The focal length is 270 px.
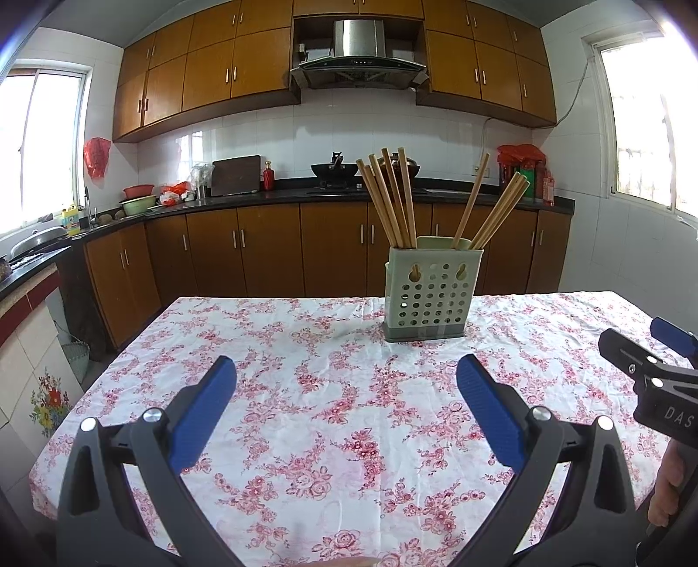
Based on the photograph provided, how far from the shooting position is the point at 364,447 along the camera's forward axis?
0.212 m

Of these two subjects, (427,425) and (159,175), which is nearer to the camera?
(427,425)

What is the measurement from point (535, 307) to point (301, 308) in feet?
1.534

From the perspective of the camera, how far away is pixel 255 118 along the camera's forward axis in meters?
1.653

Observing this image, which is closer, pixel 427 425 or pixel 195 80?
pixel 427 425

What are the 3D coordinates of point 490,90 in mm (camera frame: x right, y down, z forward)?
(955, -1301, 1252)

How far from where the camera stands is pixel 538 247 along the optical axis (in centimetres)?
145.7

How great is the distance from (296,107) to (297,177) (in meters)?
0.552

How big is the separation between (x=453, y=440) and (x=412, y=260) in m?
0.212

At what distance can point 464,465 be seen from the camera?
181 millimetres

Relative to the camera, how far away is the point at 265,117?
1653 millimetres

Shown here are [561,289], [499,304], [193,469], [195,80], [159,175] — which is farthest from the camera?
[159,175]

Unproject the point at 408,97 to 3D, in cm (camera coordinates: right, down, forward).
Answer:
(45.2, -138.5, 160.2)

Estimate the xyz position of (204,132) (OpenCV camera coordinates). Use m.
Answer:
(-1.141, -1.216, 1.666)

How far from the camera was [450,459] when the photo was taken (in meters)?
0.190

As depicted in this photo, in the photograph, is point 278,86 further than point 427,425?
Yes

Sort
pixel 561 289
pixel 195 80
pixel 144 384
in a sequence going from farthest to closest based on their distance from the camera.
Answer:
pixel 561 289
pixel 195 80
pixel 144 384

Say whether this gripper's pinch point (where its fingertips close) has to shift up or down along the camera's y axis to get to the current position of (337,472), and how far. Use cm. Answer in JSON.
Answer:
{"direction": "down", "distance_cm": 12.4}

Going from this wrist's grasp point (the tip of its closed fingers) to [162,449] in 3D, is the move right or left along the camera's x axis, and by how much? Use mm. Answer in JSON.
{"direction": "left", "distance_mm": 51}

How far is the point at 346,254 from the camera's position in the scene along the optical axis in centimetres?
148.8

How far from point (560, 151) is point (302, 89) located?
2002mm

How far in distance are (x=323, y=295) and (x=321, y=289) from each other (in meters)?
0.041

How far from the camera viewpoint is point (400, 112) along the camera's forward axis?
164.9cm

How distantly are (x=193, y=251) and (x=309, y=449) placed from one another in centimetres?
160.1

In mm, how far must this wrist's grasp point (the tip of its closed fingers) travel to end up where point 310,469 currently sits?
140

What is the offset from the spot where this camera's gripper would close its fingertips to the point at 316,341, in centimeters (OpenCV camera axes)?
(-4.4, 4.6, 24.2)

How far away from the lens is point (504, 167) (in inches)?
65.63
